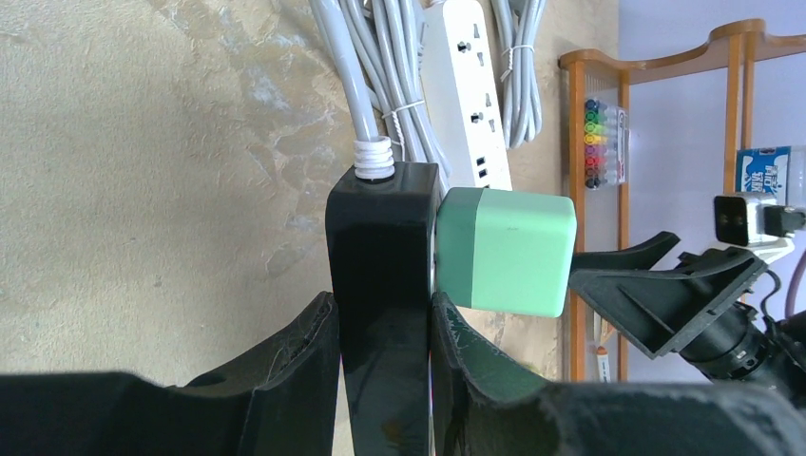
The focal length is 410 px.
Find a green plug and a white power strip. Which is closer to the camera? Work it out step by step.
Green plug: at (505, 230), depth ≈ 13.5 cm
White power strip: at (457, 76), depth ≈ 28.1 cm
Compare the depths: 13.5 < 28.1
Closer: green plug
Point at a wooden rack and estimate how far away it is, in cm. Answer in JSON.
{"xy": [739, 45], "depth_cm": 37.9}
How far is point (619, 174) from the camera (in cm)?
52.6
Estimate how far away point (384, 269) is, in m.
0.12
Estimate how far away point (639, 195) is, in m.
0.65
